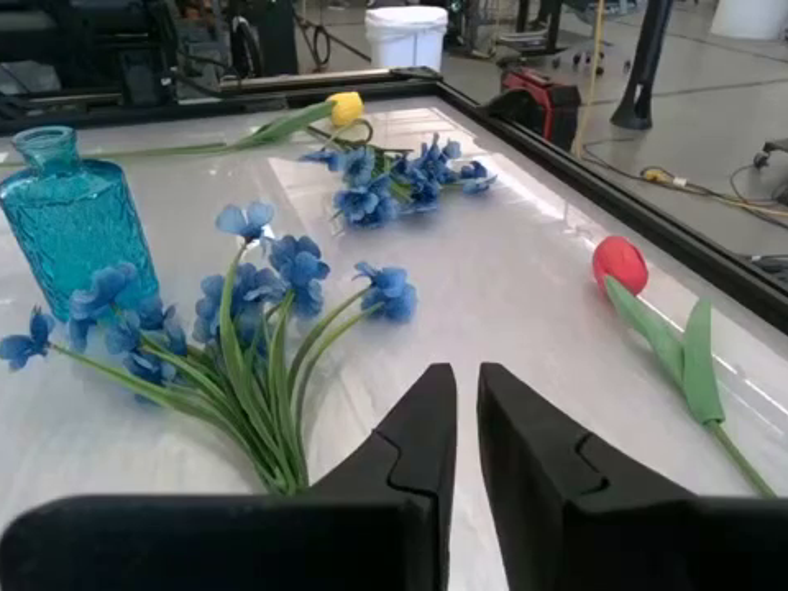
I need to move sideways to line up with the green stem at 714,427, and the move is 14.2 centimetres right.
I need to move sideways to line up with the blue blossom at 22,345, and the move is 21.6 centimetres left.
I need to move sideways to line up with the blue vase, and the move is 19.6 centimetres left.
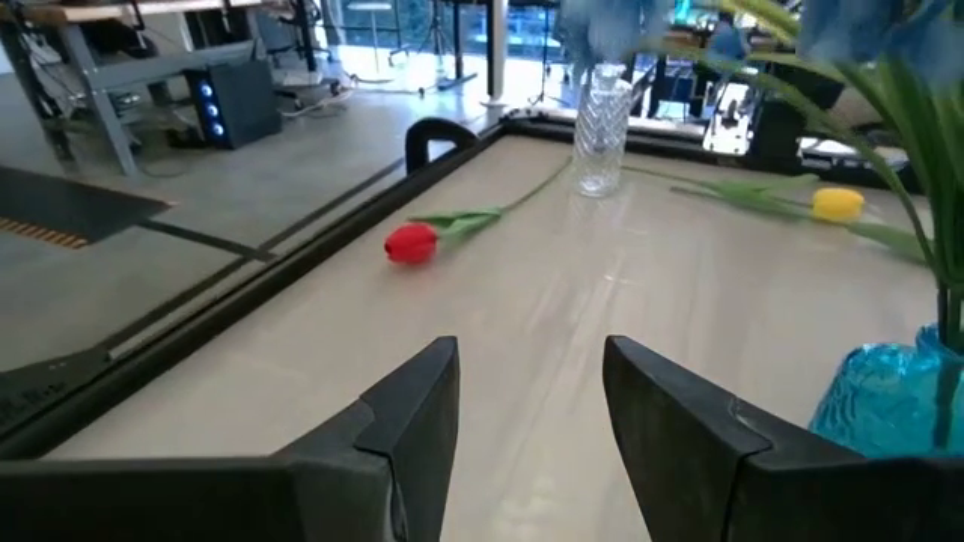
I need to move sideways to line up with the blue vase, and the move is 15.6 centimetres right.
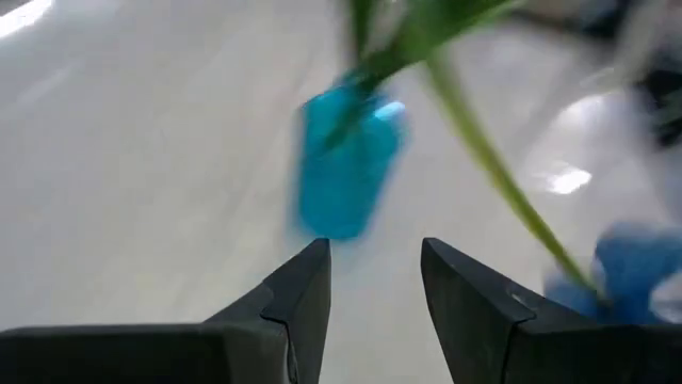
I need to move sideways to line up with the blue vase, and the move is 1.0 centimetres left.
